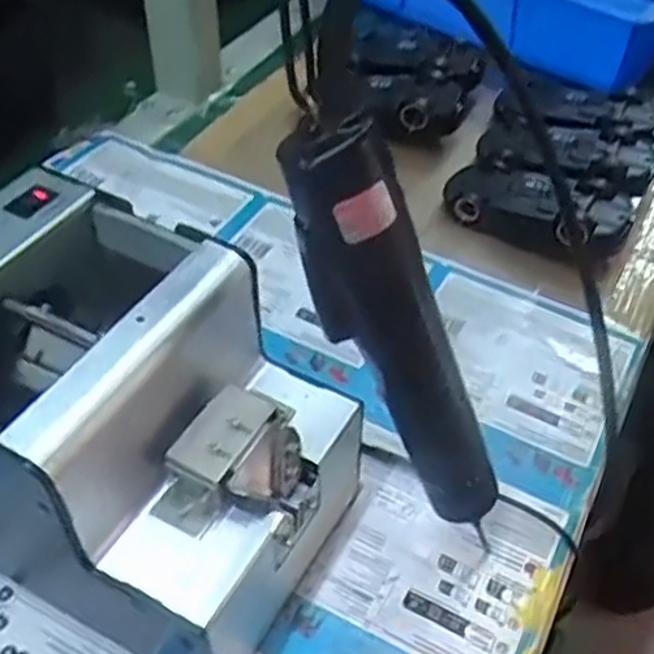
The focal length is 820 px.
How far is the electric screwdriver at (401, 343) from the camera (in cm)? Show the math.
Edge pixels: (319, 122), (446, 520)
Real size across the line of sight ≈ 17.0 cm
Size in pixels = sqrt((446 - 319)^2 + (520 - 122)^2) = 418 px
Depth = focal length * real size / size in pixels = 820 * 17.0 / 418 = 33.3 cm
